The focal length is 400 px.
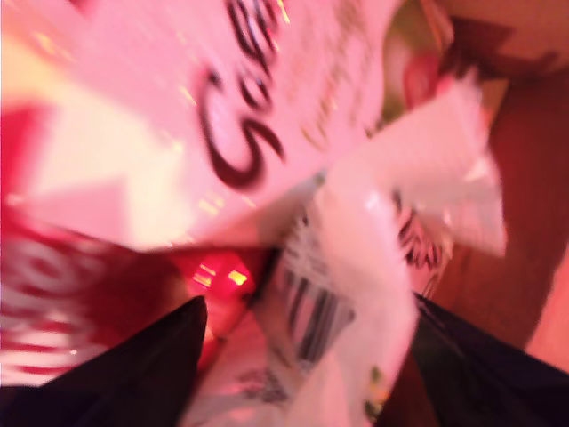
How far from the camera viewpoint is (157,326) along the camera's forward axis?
0.108 meters

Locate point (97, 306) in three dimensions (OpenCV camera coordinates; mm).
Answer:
(-54, 25, 113)

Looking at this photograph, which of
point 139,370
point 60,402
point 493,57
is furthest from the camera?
point 493,57

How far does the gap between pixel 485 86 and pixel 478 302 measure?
3.87 inches

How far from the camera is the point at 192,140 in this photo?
98mm

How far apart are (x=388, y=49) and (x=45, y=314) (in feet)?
0.394

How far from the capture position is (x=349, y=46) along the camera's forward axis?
114 millimetres

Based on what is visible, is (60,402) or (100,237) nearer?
(60,402)

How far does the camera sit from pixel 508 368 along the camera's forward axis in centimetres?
8.3

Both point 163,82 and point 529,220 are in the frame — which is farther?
point 529,220

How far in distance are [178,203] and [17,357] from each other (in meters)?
0.063

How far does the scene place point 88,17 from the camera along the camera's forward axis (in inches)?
3.49

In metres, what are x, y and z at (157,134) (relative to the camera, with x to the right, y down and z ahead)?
(-0.031, -0.020, 0.094)

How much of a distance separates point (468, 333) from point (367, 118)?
2.50 inches

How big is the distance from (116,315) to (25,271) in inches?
1.17

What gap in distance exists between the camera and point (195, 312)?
119mm

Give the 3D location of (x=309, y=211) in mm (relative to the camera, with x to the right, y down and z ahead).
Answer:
(5, -2, 111)

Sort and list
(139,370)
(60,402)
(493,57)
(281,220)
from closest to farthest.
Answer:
(60,402), (139,370), (281,220), (493,57)

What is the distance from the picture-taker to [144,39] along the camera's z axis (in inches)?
3.62

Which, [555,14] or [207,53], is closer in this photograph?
[207,53]

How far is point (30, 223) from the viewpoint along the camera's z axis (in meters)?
0.093

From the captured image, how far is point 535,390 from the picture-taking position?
7.4cm

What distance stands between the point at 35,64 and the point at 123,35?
20 millimetres
